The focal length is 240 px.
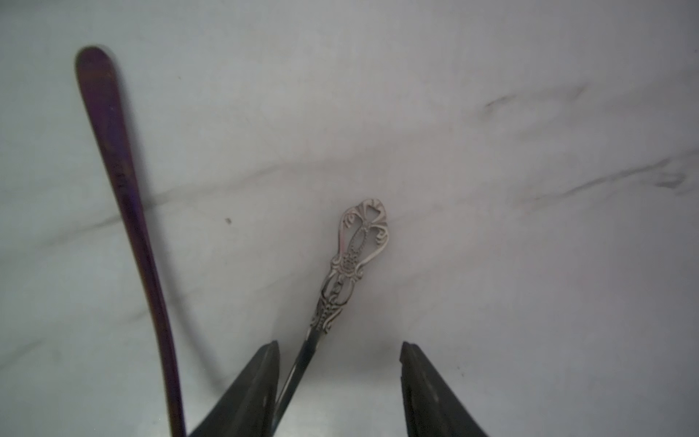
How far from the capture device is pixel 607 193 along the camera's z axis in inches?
4.21

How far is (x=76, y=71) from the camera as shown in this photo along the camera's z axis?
0.083m

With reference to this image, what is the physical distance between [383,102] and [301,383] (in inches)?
4.22

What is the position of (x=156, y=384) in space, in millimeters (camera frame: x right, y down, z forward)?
(-67, 56, 89)

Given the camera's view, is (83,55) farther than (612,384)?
No

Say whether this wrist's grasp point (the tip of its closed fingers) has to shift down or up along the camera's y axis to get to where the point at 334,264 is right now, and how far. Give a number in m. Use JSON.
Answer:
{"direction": "up", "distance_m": 0.034}

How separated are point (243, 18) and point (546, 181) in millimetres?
136

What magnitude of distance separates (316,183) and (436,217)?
0.050 m

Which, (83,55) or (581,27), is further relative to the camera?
(581,27)

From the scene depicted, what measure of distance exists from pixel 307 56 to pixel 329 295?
0.086 m

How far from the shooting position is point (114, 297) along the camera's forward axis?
8.7cm

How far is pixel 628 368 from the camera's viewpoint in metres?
0.109

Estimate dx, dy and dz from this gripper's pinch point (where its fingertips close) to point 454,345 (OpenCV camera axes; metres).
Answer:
(0.047, -0.002, 0.006)

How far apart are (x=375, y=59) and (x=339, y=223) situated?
0.202 feet

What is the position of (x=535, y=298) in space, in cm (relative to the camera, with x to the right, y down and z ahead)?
(8.4, 3.2, 10.4)

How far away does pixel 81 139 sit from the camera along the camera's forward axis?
0.086 meters

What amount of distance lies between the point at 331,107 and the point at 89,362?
0.123m

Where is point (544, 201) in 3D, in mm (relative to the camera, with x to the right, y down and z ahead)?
(87, -7, 104)

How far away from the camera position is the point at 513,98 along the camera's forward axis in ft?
0.334

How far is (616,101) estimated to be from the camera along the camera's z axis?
0.107m

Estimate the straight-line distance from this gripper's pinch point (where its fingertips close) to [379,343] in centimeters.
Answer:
1.6

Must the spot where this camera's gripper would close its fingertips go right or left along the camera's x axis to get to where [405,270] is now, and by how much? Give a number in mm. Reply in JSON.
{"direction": "right", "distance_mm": 26}

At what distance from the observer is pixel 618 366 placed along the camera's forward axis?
0.357ft

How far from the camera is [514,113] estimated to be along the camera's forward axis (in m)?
0.102
